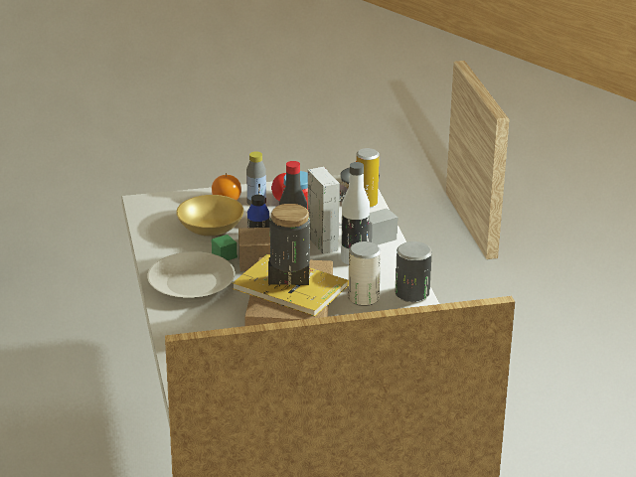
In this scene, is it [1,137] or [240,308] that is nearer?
[240,308]

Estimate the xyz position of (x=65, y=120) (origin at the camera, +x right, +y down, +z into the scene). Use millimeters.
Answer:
(-962, -448, 5610)

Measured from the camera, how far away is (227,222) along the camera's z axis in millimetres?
3369

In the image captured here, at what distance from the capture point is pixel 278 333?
2.553 meters

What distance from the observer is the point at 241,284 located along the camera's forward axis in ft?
9.910

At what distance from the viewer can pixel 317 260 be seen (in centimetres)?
313.2

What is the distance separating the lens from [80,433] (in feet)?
12.972

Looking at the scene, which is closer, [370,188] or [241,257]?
[241,257]

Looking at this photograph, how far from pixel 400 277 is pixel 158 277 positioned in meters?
0.518

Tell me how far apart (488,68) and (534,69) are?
18.8cm

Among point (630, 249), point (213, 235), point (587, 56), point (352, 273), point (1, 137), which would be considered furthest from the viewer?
point (587, 56)

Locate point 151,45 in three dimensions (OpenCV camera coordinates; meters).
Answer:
(-0.706, -0.819, 6.248)

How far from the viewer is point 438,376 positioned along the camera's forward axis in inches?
105.38

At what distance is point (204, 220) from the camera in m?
3.377

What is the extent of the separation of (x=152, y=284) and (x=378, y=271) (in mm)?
476

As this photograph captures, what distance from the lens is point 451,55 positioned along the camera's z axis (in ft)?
20.281

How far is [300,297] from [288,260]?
0.081 m
